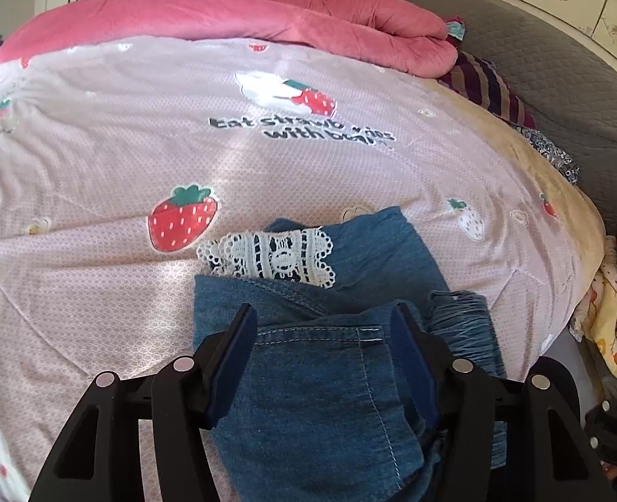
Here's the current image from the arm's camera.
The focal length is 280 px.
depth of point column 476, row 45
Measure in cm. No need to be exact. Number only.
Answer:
101
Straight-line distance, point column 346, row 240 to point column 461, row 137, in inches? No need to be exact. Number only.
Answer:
16
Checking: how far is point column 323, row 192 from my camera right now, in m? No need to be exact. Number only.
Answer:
0.26
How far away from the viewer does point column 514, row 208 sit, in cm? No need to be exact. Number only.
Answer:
35
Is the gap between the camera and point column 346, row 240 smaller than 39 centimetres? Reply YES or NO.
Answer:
YES.
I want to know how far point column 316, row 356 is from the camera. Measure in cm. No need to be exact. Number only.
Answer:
13
